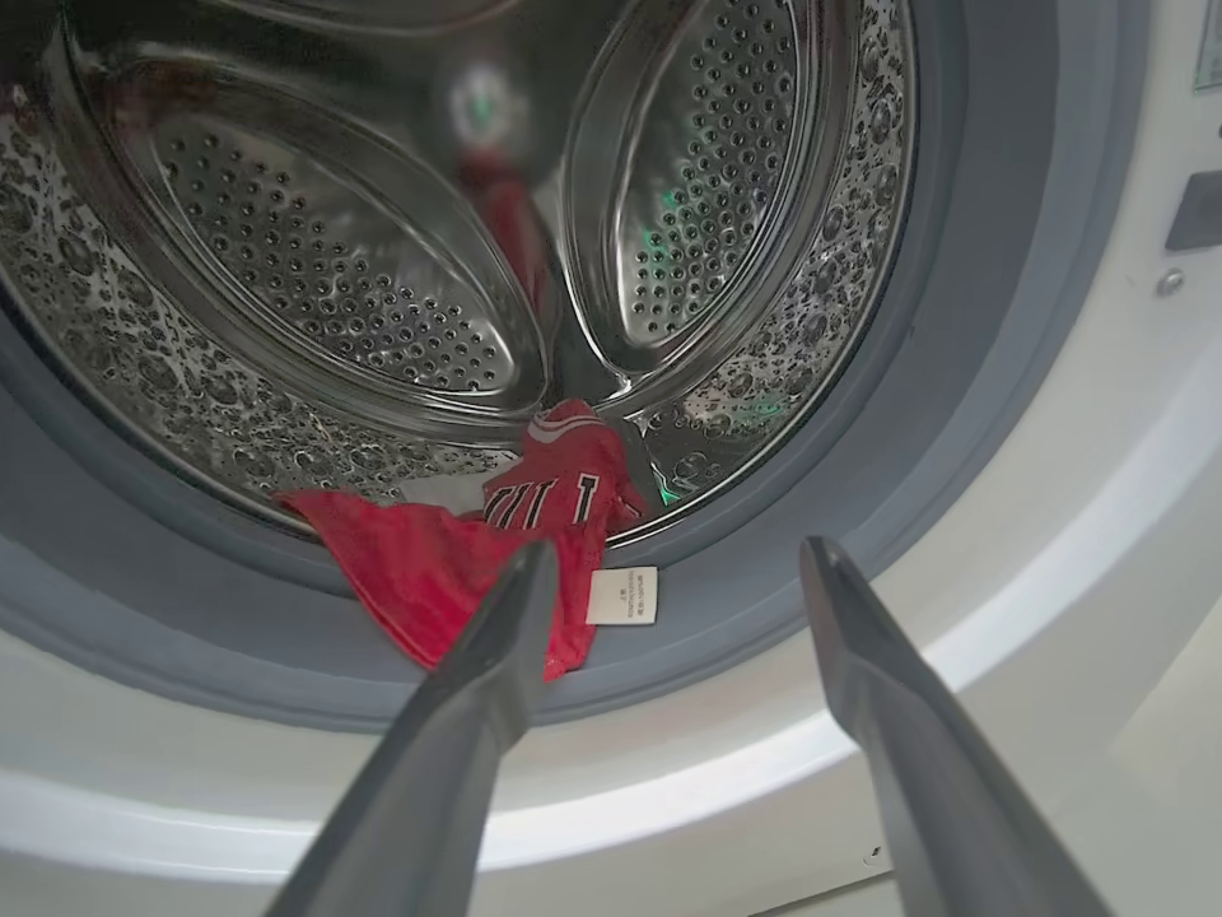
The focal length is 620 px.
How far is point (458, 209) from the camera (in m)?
0.418
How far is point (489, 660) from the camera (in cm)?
7.9
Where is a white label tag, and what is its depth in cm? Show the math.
Pixel: (623, 587)
Endpoints: (591, 596), (656, 596)
Apparent size = 656 − 591 = 65 px
True size ≈ 2.7 cm
Depth = focal length × true size ÷ apparent size = 620 × 2.7 ÷ 65 = 25.8 cm
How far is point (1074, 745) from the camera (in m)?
0.343
